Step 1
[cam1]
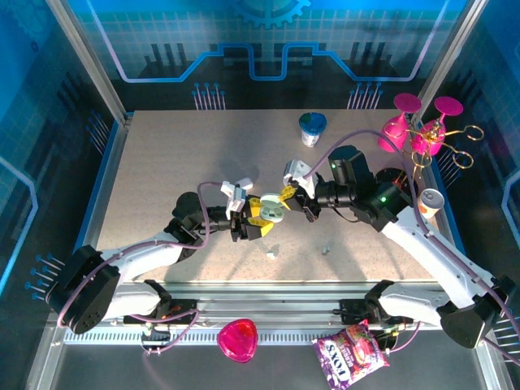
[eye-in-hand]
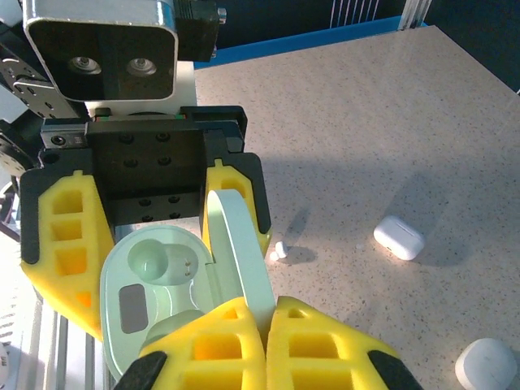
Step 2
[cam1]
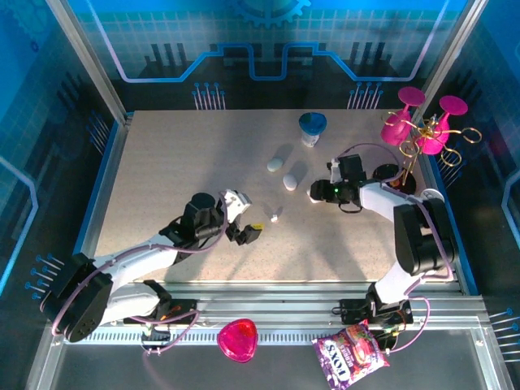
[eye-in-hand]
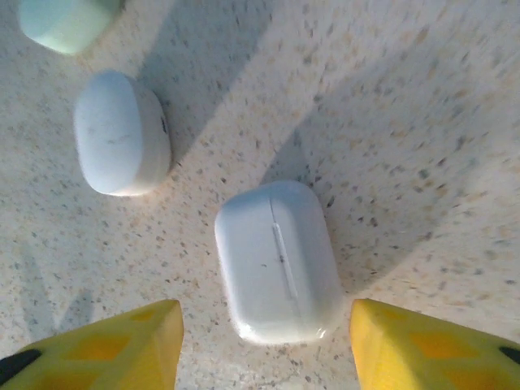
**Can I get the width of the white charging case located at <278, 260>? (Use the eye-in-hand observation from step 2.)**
4.2 cm.

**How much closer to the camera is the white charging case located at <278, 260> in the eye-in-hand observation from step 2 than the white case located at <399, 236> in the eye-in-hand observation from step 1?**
28.8 cm.

